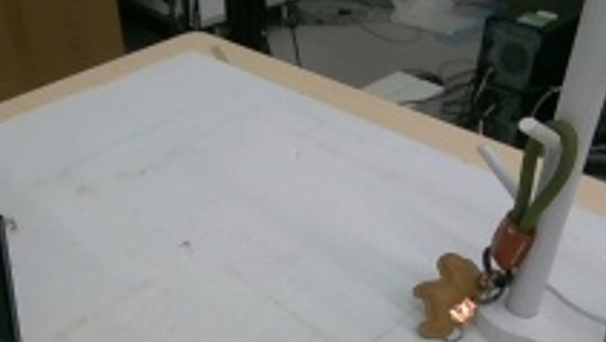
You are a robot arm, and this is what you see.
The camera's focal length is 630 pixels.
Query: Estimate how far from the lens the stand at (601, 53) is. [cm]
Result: 30.6 centimeters
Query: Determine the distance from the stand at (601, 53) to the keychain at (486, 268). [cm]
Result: 15.2 centimeters
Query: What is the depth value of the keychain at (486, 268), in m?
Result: 0.402 meters
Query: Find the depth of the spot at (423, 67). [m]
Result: 2.292 meters
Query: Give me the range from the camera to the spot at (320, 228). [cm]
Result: 49.3 centimeters
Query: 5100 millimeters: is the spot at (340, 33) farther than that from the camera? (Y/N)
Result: N
